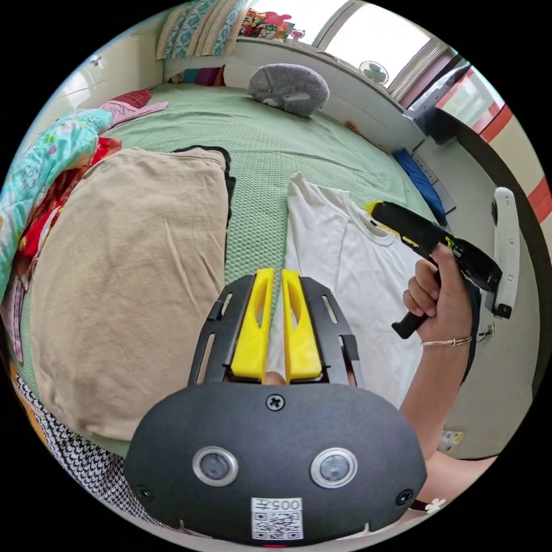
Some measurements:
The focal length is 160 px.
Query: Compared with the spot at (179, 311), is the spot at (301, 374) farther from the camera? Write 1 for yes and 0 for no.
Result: 0
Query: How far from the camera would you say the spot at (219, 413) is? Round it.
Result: ~4 centimetres
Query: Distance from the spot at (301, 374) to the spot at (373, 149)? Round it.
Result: ~133 centimetres
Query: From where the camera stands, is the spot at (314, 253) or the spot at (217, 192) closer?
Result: the spot at (217, 192)
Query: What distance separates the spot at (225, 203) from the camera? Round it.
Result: ~17 centimetres
